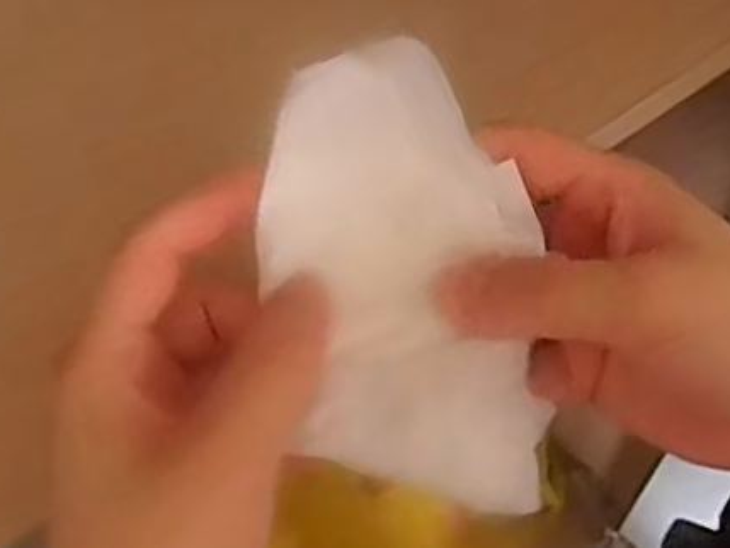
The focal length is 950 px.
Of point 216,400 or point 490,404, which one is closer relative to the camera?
point 216,400

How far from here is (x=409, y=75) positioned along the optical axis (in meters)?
0.231

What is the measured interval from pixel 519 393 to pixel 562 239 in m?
0.045

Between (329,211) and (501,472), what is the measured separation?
0.247 feet

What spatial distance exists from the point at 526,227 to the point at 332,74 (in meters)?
0.065

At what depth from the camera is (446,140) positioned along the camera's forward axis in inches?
9.23

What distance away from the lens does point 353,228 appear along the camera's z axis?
23.6cm

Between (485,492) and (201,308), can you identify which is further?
(201,308)

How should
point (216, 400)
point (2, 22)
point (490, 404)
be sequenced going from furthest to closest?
point (2, 22)
point (490, 404)
point (216, 400)

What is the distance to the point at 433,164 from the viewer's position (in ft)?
0.768

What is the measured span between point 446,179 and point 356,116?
28mm

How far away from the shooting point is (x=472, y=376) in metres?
0.233

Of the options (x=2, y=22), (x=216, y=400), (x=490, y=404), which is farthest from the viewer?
(x=2, y=22)

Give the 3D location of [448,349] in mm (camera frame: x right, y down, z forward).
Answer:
(21, 19, 234)

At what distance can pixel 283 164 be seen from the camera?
0.228m

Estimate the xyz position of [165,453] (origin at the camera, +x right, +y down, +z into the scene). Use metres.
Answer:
(-0.042, 0.038, 0.206)

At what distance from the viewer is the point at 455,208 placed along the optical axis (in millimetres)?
239

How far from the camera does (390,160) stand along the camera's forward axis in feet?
0.761

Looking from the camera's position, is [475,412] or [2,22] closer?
[475,412]

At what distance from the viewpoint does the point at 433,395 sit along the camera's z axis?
0.754 ft

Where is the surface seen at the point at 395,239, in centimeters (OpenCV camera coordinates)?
(0.8, -0.9, 23.9)

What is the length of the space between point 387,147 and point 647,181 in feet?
0.228

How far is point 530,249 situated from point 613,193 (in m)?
0.026
